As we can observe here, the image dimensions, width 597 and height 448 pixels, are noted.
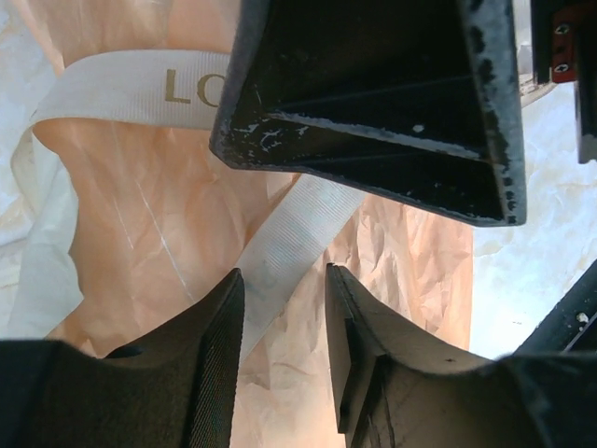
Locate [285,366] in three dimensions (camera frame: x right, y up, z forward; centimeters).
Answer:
(-0.5, -5.4, 15.4)

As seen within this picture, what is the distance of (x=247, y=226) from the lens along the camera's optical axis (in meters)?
0.152

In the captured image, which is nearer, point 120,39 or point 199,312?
point 199,312

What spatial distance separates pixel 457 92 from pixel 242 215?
0.324ft

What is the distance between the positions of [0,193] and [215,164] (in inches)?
4.38

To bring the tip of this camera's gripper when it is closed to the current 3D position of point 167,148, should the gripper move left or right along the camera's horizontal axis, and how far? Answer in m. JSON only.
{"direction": "left", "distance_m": 0.045}

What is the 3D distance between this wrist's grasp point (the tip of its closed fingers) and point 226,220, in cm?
3.2

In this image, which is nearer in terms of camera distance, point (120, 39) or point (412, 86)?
point (412, 86)

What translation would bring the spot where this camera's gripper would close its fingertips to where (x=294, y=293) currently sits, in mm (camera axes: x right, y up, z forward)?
(2, -7, 6)

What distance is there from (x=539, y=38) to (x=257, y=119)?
0.190 feet

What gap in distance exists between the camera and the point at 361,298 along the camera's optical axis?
108 millimetres

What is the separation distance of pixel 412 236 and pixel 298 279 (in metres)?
0.056

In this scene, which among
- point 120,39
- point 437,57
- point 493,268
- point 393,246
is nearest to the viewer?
point 437,57

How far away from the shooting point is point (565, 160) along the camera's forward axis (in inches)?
9.31

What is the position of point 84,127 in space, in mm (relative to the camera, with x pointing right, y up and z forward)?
(-72, 32, 132)

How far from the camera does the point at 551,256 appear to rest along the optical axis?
0.237 metres

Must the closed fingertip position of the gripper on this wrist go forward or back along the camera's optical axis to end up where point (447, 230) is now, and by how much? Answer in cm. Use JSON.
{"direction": "forward", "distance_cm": 3.7}

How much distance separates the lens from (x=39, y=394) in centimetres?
3.1

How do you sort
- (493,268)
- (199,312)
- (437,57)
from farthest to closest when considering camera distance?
(493,268)
(199,312)
(437,57)

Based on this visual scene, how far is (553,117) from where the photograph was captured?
234 millimetres

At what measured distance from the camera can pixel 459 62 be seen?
65 mm

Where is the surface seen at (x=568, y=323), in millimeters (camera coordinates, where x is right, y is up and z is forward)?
(165, -61, 248)

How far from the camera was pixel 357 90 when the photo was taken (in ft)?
0.250

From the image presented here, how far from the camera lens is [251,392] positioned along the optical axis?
0.150 m

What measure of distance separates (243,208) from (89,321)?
0.072 metres

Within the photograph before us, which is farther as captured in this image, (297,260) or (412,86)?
(297,260)

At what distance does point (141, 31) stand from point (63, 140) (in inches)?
1.81
